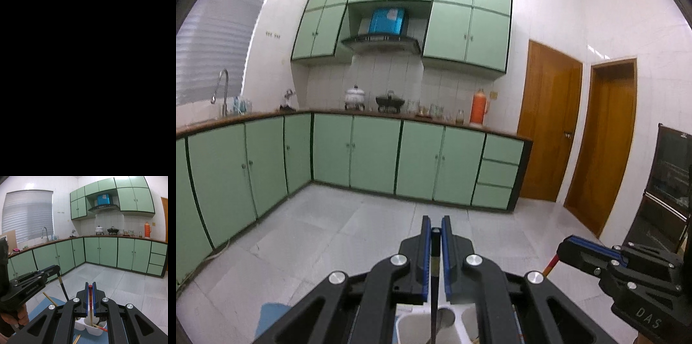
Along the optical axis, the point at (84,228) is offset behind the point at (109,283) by 1.36 m.
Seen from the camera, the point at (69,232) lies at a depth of 2.39 m.
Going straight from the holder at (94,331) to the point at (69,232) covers 2.53 m.
